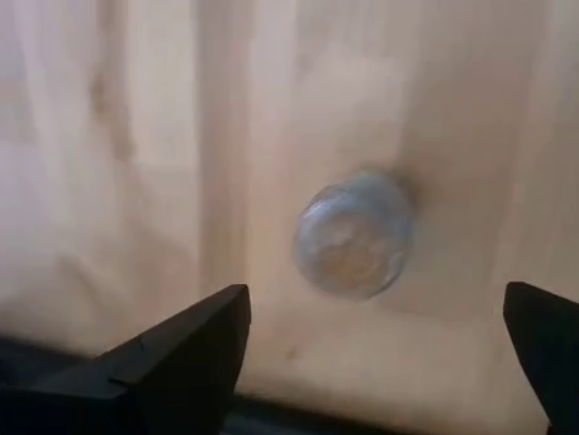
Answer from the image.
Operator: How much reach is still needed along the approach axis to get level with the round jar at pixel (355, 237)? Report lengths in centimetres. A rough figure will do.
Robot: The approach depth from the fingertips to the round jar at pixel (355, 237) is about 2cm.
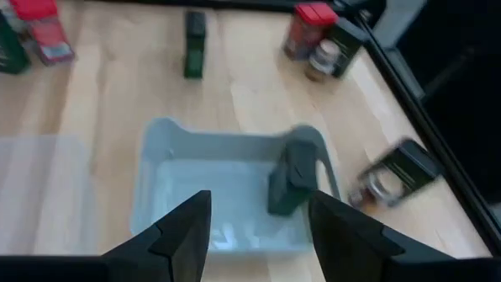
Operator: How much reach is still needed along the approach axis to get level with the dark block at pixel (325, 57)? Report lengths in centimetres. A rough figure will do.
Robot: The approach depth from the fingertips to the dark block at pixel (325, 57) is about 37cm.
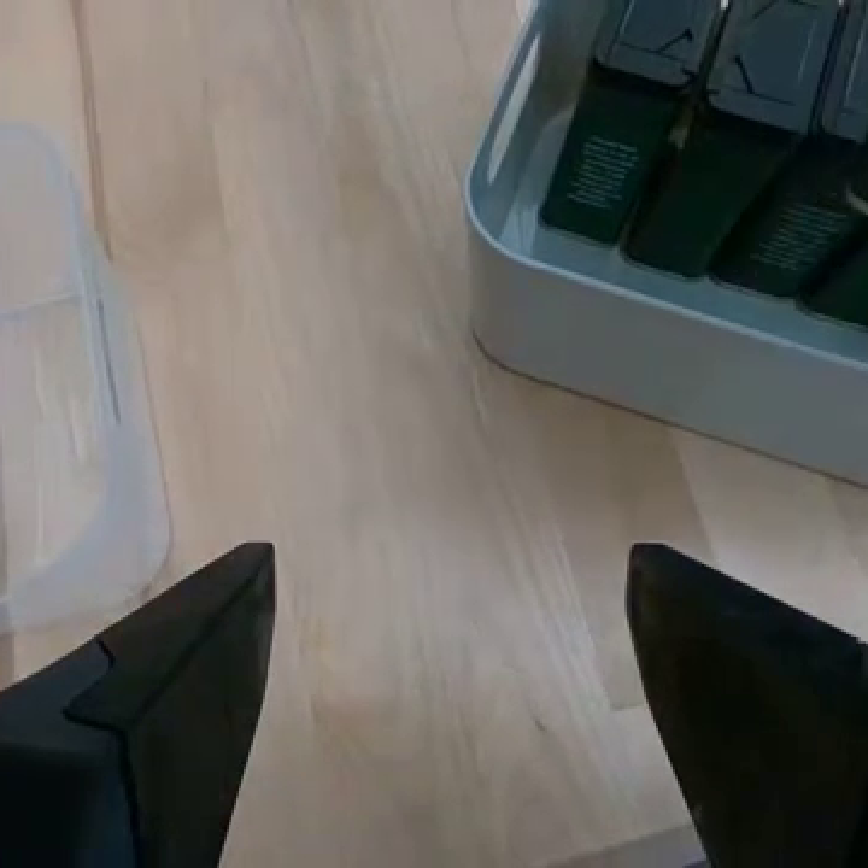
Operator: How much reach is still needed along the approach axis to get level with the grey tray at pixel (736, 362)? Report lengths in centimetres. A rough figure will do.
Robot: The approach depth from the fingertips to the grey tray at pixel (736, 362) is about 11cm.
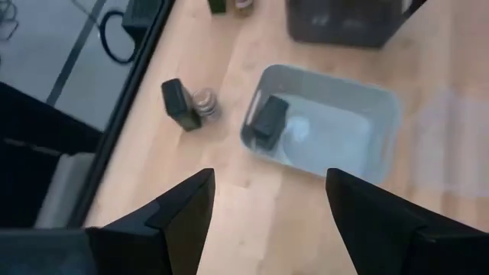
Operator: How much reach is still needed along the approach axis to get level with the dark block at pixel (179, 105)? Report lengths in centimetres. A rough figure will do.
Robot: The approach depth from the fingertips to the dark block at pixel (179, 105) is about 26cm.
